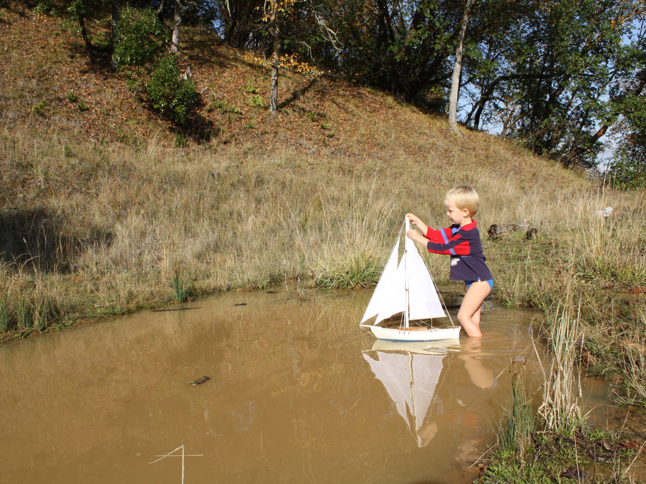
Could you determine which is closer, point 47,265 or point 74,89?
point 47,265

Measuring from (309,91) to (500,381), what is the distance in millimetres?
20781

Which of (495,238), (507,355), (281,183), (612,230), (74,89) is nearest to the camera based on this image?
(507,355)

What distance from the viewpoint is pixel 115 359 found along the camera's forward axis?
13.8 feet

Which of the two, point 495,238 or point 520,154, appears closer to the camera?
point 495,238

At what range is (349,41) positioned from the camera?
25.7 m

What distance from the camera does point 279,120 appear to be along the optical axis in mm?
18652

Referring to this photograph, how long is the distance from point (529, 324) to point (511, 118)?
27471 millimetres

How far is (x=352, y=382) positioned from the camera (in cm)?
350

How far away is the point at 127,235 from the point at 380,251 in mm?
4523

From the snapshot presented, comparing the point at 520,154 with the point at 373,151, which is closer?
the point at 373,151

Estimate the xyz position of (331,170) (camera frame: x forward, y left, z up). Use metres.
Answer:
(14.91, -0.30, 2.45)

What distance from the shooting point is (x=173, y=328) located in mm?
5043

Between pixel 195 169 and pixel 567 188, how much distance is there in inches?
579

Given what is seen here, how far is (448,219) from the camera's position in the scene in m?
9.96

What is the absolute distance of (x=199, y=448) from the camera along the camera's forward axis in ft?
8.86

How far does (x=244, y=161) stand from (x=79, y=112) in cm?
548

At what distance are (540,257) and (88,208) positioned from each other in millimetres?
9132

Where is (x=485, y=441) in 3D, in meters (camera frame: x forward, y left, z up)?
(2.65, -0.98, -1.20)

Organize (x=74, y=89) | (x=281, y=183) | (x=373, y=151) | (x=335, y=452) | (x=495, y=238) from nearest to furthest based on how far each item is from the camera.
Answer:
(x=335, y=452) < (x=495, y=238) < (x=281, y=183) < (x=74, y=89) < (x=373, y=151)

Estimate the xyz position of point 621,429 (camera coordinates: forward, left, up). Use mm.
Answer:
(2455, -1668, -1052)

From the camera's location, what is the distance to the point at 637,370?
9.65 feet

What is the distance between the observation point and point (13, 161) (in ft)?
35.5
